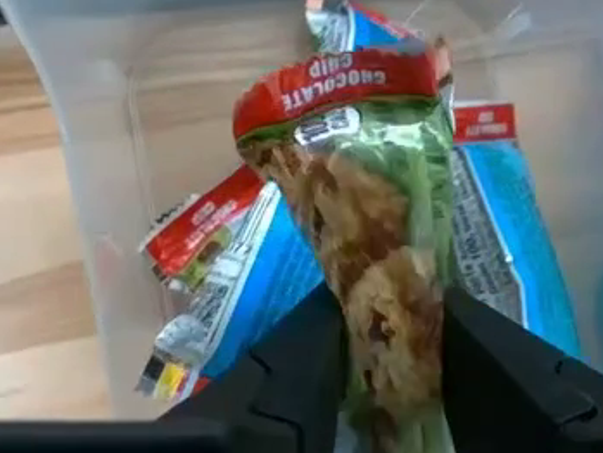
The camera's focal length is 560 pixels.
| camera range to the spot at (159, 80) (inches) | 7.1 |
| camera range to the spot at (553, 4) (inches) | 7.4 |
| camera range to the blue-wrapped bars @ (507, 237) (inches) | 5.3 |
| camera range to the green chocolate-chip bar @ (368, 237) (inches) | 3.5 |
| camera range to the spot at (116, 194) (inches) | 7.0 |
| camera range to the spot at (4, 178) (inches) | 6.9 |
